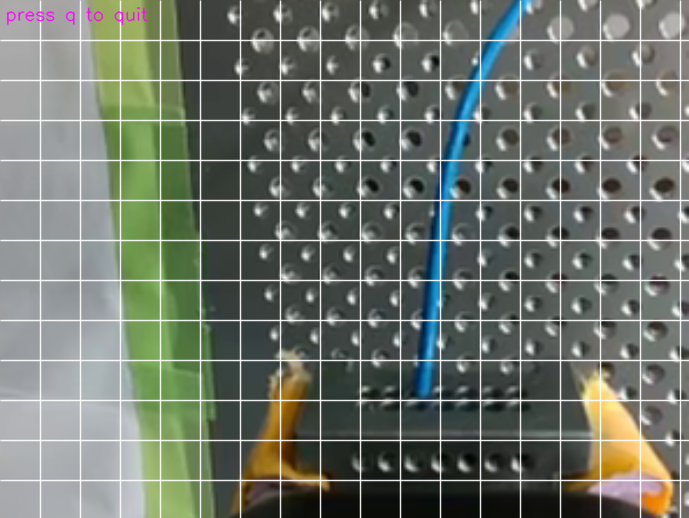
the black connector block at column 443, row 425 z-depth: 10.7cm
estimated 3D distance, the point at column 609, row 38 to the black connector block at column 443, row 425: 23.1cm
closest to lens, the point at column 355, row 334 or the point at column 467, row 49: the point at column 467, row 49
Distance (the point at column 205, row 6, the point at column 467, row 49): 11.0cm
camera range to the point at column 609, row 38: 29.6cm
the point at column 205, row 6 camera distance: 34.2cm
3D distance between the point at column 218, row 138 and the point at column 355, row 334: 10.5cm
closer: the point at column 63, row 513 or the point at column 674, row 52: the point at column 674, row 52
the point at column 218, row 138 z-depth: 35.9cm
